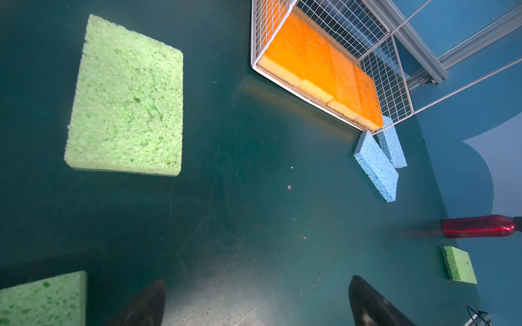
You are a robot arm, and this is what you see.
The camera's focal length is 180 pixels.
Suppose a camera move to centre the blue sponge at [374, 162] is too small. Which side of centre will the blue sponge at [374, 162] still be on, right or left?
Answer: right
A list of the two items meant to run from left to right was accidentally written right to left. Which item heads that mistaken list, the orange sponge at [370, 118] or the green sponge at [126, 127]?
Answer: the orange sponge
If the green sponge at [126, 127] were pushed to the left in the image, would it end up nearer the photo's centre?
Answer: no
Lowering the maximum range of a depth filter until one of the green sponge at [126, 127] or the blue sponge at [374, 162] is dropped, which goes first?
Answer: the blue sponge
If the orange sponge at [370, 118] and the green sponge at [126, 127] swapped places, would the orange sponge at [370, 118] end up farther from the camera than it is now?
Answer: no
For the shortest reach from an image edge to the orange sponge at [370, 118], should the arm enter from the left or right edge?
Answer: right
